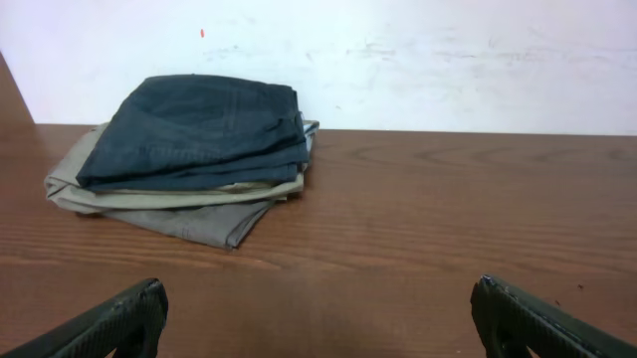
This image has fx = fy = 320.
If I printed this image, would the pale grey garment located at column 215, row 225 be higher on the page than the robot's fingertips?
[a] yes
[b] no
[a]
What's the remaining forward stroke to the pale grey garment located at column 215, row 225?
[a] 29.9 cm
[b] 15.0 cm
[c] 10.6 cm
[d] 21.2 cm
[d]
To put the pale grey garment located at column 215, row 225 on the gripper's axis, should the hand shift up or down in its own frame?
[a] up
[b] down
[b]
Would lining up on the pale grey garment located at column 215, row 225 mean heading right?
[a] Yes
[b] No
[b]
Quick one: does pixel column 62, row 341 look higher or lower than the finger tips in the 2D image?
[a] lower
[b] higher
[a]
